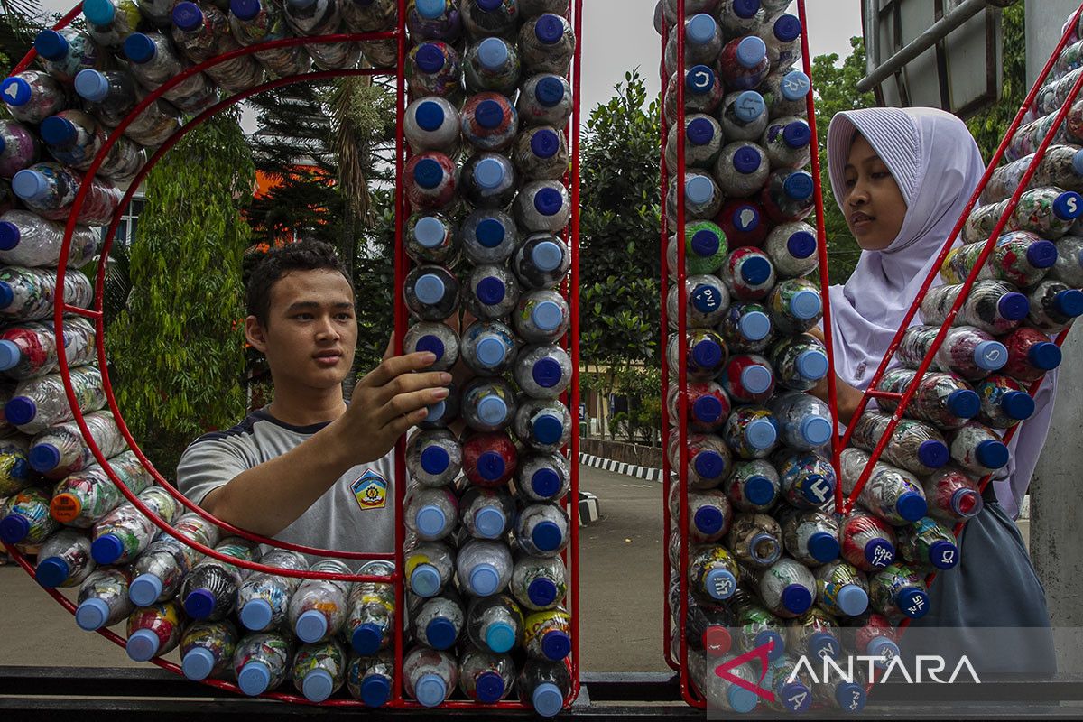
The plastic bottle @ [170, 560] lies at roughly 136 cm from the camera.
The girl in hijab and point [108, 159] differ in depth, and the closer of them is point [108, 159].
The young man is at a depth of 191 cm.
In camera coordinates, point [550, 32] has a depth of 131 cm.
